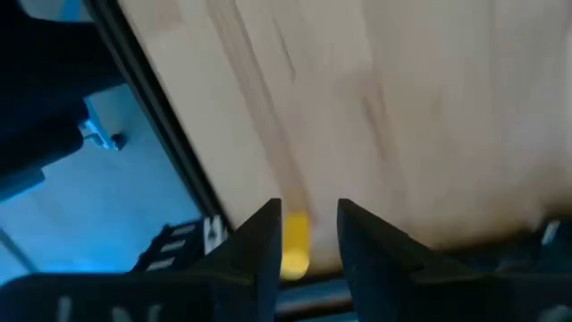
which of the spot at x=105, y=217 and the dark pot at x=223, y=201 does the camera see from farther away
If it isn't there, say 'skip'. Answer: skip
Based on this photo, what's the distance between the spot at x=279, y=99 and the spot at x=108, y=139? Answer: About 1066 millimetres.
What's the camera depth reading for the spot at x=199, y=184? Answer: Close to 311 millimetres.
Where in the image do you see a small yellow block, and how far from the camera (in millimetres)? If it isn't there, say 'skip'. Answer: x=295, y=241, 278 millimetres
